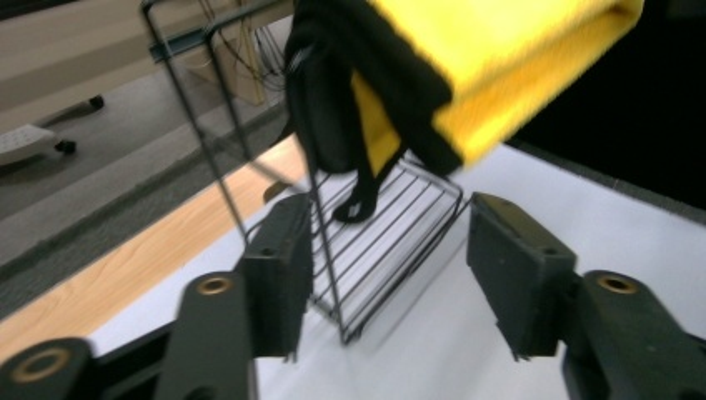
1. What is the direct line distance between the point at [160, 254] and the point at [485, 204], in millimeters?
413mm or so.
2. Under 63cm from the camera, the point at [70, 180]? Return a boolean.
false
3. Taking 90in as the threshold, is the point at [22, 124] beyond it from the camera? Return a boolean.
false
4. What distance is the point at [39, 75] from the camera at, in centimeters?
Around 105.0cm.
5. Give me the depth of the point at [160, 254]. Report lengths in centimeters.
It's about 41.3cm away.
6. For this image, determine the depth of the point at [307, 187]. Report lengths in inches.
It's roughly 18.4in from the lens.
